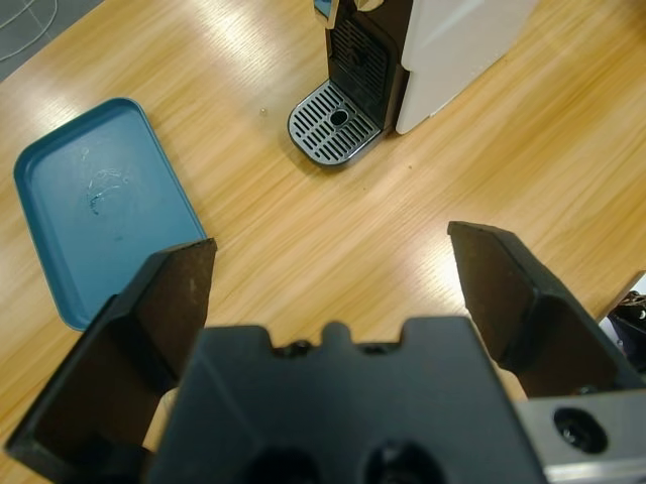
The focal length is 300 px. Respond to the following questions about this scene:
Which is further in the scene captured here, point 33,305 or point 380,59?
point 33,305

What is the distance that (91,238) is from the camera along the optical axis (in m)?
0.330

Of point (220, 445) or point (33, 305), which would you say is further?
point (33, 305)

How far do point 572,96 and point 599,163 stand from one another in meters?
0.085

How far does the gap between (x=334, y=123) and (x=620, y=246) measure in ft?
1.060

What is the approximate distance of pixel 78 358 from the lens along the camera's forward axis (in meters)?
0.061

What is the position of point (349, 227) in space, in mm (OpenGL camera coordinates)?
(21, 37, -322)

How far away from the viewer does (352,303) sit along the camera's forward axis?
0.308 metres

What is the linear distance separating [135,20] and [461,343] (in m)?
0.532

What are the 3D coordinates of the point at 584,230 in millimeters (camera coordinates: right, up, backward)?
(266, 32, -309)

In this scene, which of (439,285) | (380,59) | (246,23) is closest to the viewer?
(380,59)

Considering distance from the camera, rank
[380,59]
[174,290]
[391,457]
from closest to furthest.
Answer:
[391,457]
[174,290]
[380,59]

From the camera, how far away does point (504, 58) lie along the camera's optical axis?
34.6 centimetres

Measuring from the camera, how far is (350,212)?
0.324m

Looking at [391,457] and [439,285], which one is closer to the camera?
[391,457]

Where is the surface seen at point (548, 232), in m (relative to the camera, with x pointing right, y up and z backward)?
(0.228, 0.030, -0.311)

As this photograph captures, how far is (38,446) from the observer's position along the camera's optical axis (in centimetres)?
4.9

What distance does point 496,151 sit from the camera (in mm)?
328

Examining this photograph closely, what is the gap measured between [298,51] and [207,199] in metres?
0.208

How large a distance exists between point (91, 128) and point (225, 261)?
23.4 cm

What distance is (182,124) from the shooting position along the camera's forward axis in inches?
13.75

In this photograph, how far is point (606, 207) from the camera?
312 millimetres

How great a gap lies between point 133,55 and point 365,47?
0.313 m
